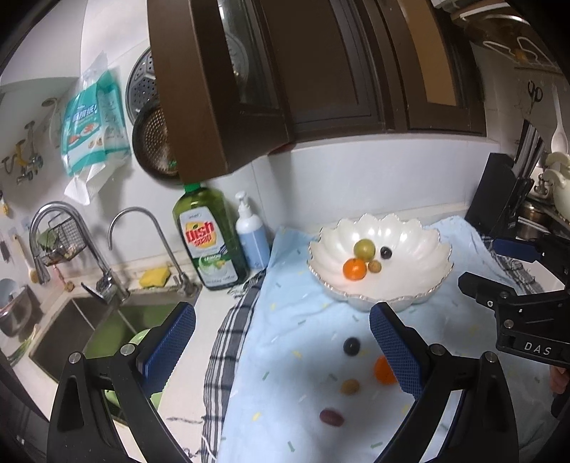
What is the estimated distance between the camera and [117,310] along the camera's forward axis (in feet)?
1.696

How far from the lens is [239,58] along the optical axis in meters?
0.314

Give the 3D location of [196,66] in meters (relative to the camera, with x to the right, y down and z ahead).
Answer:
(-0.076, -0.156, 0.136)

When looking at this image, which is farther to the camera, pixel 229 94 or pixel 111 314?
pixel 111 314

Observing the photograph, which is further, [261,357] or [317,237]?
[317,237]

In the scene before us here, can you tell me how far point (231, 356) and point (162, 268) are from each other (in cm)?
38.3

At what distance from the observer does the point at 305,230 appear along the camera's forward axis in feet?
1.749

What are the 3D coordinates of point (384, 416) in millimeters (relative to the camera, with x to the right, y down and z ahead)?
(123, 211, 181)

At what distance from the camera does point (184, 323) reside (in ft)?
0.306

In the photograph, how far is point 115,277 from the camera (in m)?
0.516

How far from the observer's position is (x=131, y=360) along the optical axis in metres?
0.058

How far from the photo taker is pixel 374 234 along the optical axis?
0.481m

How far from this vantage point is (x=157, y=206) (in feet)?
1.630

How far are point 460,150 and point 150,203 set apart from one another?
2.766ft

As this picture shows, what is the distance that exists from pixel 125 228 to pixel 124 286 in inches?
7.35

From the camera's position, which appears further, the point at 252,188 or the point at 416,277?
the point at 252,188

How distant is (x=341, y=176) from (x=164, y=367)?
478 mm

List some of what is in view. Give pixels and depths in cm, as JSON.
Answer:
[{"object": "loose orange mandarin", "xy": [383, 370], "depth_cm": 21.4}, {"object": "green dish-soap bottle", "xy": [208, 242], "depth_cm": 41.6}, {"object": "pale blue speckled cloth", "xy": [292, 321], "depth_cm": 35.4}, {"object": "white-and-blue pump bottle", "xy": [251, 237], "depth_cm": 45.6}, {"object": "small dark round berry", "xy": [352, 346], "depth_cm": 27.1}, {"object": "small tan round fruit", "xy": [350, 386], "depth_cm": 22.0}]
